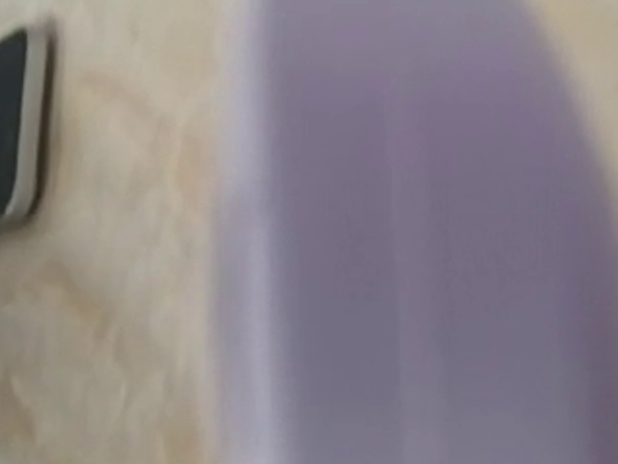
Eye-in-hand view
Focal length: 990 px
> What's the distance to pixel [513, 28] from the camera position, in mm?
208 mm
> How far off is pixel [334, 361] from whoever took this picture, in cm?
23.1 cm
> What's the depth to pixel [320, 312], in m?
0.237 m
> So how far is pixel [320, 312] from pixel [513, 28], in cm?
8.0 cm
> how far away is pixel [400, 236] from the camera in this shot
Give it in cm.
22.3 cm
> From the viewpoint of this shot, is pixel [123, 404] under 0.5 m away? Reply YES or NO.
YES
